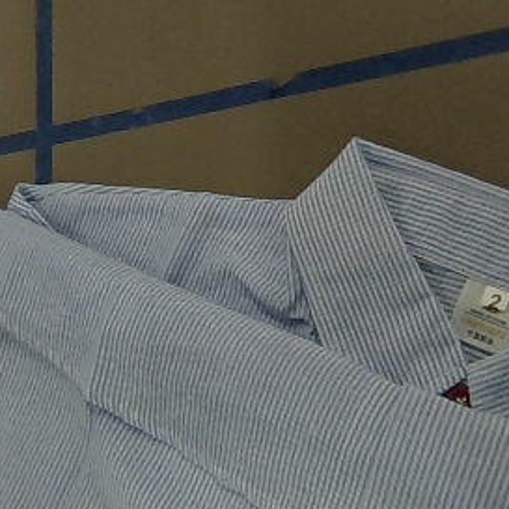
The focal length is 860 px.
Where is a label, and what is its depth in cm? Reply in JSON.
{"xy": [489, 312], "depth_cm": 32.5}
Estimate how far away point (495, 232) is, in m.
0.329
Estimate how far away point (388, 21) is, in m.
0.363
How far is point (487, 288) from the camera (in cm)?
32.6
